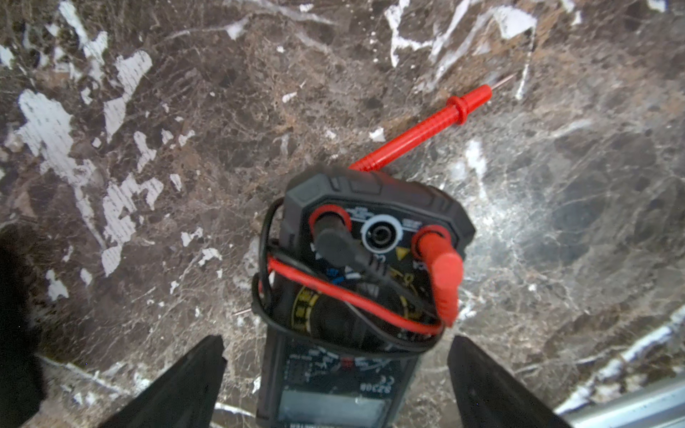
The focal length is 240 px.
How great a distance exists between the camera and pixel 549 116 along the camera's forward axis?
0.354 feet

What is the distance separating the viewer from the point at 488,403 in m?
0.074

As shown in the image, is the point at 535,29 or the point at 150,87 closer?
the point at 535,29

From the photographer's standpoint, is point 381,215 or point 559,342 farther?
point 559,342

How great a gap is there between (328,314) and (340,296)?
0.018 m

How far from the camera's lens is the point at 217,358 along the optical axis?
0.090 m

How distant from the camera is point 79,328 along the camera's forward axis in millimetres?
153

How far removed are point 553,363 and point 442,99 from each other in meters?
0.141

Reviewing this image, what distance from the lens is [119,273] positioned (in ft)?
0.470

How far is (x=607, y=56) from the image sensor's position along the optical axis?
0.102 m

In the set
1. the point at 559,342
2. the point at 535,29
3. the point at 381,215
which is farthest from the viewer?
the point at 559,342

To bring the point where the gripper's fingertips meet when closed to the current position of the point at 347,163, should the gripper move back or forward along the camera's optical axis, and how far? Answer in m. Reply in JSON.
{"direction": "forward", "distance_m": 0.025}

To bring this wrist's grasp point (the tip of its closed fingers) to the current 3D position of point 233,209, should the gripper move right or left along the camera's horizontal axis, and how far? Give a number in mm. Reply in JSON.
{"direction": "left", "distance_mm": 55}

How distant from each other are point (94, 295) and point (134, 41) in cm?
14.0

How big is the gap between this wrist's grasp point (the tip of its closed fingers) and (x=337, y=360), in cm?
0.4

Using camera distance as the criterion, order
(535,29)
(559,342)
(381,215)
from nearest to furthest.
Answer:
(381,215) < (535,29) < (559,342)

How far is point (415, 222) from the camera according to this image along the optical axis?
0.248ft

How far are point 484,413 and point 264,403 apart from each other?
8.4 cm

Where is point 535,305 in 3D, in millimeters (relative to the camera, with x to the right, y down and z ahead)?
(103, 44, 122)

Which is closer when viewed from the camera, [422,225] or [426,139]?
[422,225]

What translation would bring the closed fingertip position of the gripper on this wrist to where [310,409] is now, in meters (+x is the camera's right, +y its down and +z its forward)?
(-0.011, 0.029, 0.008)

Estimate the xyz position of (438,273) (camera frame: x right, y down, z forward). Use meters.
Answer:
(0.029, 0.015, 0.066)

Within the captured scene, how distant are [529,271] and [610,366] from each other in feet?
0.213

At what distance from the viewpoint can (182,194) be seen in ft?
0.431

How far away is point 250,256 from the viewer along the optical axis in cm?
13.3

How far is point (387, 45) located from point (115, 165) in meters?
0.155

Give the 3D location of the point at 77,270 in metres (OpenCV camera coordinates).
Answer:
(-0.157, 0.033, 0.146)
